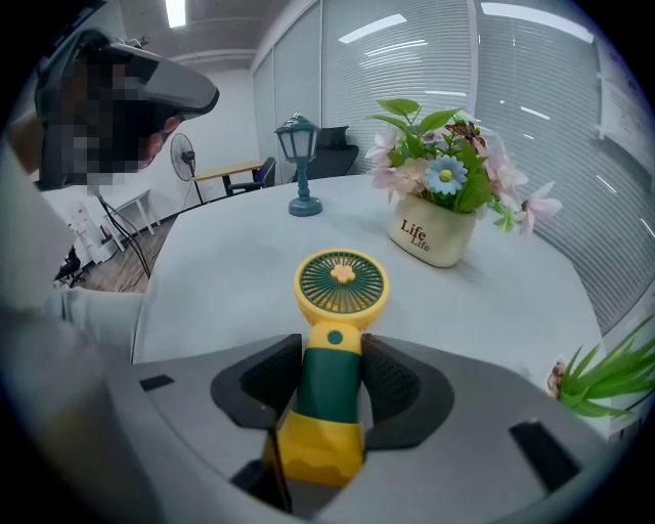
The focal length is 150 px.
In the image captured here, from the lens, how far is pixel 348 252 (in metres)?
0.14

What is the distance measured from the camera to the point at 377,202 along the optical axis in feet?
1.24

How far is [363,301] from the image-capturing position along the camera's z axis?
113 millimetres

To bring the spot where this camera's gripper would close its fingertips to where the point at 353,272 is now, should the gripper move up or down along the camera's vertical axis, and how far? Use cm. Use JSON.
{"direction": "up", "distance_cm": 4.3}

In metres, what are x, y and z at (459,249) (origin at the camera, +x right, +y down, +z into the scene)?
(0.162, -0.015, 0.165)

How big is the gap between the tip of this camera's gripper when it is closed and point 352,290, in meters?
0.04

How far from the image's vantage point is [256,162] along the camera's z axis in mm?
1545

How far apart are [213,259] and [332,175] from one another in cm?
90.9

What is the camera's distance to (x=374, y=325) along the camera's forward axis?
5.08 inches

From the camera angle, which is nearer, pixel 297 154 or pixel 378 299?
pixel 378 299

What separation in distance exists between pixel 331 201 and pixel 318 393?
38.0 centimetres

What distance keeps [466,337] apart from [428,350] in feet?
0.29

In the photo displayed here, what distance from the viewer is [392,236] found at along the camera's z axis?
23.1 cm

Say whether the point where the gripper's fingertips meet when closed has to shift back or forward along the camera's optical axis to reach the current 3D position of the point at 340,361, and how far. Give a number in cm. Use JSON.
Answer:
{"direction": "back", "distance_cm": 1.8}

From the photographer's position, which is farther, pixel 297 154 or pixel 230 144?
pixel 230 144

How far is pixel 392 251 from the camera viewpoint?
0.21 m

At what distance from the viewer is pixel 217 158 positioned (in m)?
2.32

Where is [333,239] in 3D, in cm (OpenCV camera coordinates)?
(0.2, -3.2, 23.7)

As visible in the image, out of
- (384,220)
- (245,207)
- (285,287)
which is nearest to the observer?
(285,287)

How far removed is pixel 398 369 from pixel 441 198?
17.1 cm

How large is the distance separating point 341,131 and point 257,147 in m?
2.86

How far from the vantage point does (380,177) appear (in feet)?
0.65

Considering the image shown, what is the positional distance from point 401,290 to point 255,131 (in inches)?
151.13

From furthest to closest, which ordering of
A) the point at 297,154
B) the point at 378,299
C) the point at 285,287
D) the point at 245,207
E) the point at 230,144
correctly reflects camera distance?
1. the point at 230,144
2. the point at 245,207
3. the point at 297,154
4. the point at 285,287
5. the point at 378,299

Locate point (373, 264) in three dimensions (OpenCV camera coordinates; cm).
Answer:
(3.6, 0.3, 13.2)

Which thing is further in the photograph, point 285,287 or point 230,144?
point 230,144

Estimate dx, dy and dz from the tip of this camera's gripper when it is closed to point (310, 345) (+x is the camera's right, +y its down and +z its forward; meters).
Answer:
(-0.007, 0.004, -0.010)
